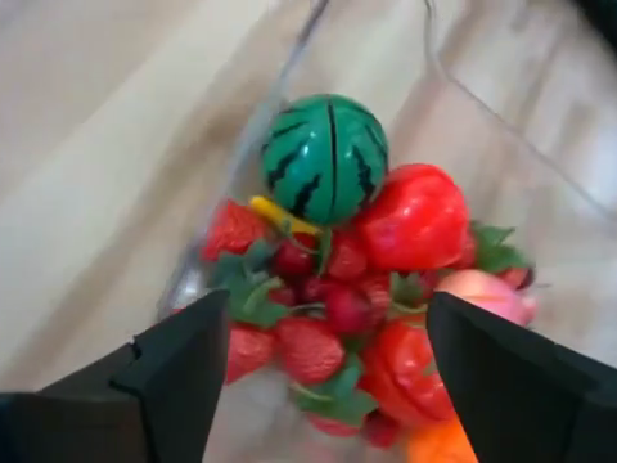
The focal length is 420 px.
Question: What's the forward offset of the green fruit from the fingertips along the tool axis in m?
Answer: Around 0.073 m to go.

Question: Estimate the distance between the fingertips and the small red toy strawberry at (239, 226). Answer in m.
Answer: 0.081 m.

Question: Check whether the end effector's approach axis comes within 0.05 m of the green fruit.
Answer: Yes

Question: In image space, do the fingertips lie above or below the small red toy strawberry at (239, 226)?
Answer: In the picture, the fingertips are below the small red toy strawberry at (239, 226).

